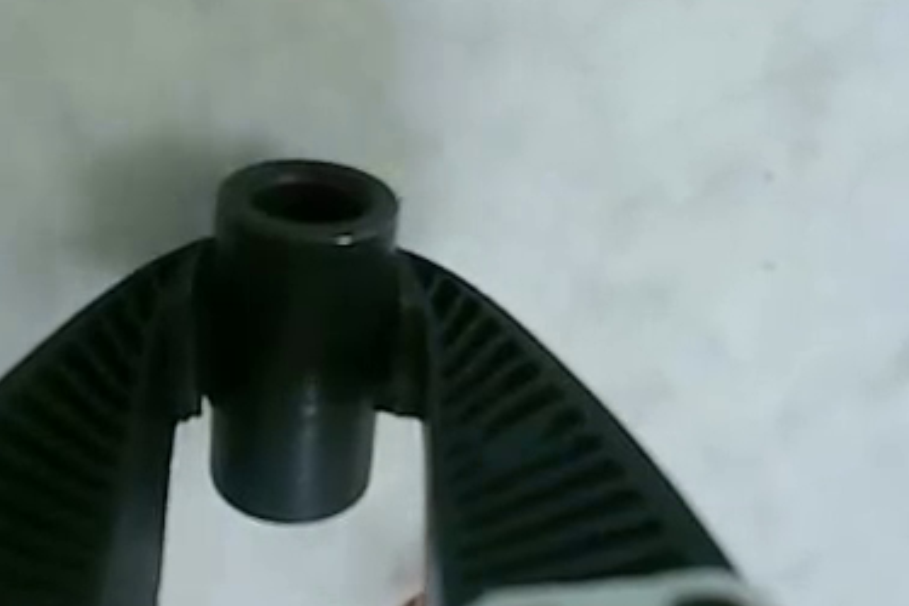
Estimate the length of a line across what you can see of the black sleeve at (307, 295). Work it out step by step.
Actual size ≈ 4.2 cm
Opposite edges: (307, 161), (307, 522)
Size in pixels = 522 - 161 = 361 px
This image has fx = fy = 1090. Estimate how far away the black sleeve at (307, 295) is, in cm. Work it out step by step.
Distance from the camera = focal length × actual size / size in pixels = 1090 × 4.2 / 361 = 12.7 cm
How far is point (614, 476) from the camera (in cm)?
9.2
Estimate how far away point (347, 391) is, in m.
0.12
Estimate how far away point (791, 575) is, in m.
0.16
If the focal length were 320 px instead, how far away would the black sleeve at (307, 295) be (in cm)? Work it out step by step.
Distance from the camera = focal length × actual size / size in pixels = 320 × 4.2 / 361 = 3.7 cm
